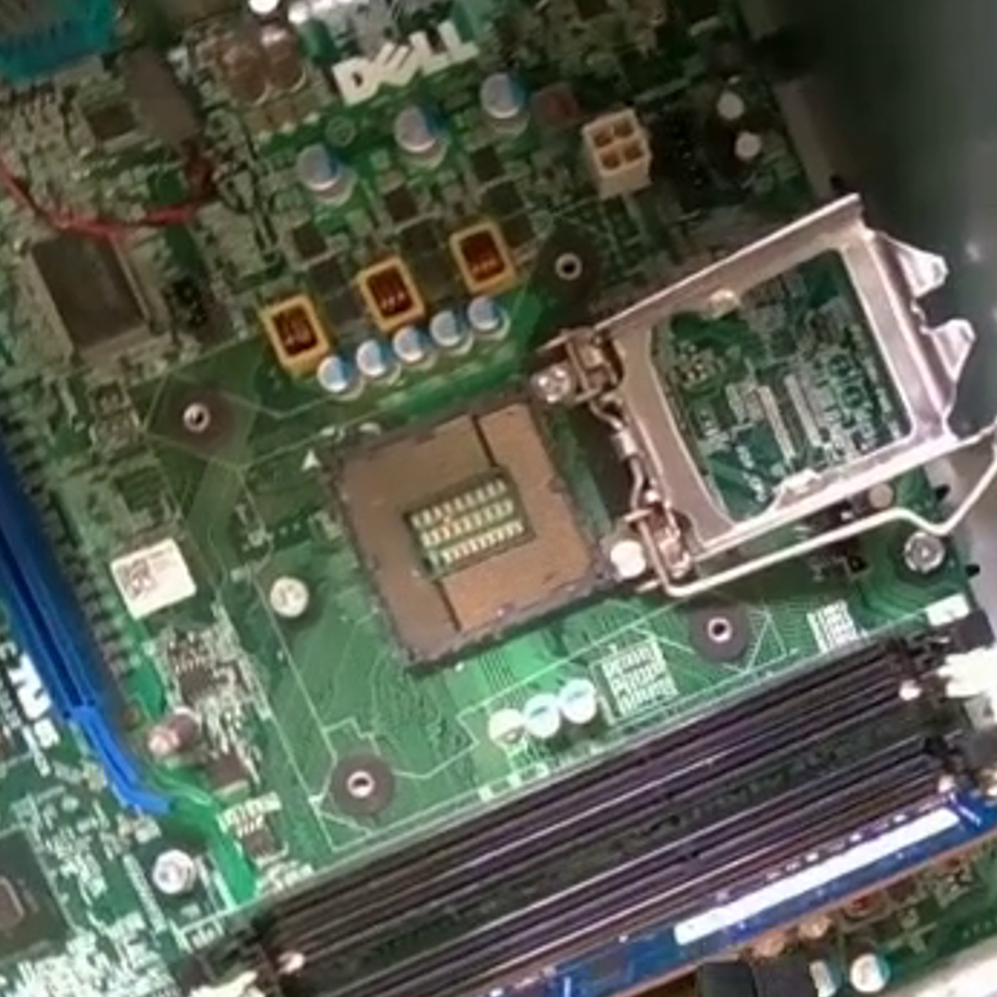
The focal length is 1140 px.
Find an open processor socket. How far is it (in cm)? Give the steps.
Location: (459, 514)
Edge pixels: (424, 434), (509, 627)
Size in the image = √((509 − 424)² + (627 − 434)²) = 211 px
Real size ≈ 3.9 cm
Depth = focal length × real size ÷ size in the image = 1140 × 3.9 ÷ 211 = 21.1 cm
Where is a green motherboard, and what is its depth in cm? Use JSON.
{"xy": [171, 788], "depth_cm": 21.5}
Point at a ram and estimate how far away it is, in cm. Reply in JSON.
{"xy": [603, 966], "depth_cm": 20.7}
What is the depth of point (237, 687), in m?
0.215
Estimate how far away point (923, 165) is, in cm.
19.3
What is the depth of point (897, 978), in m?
0.231
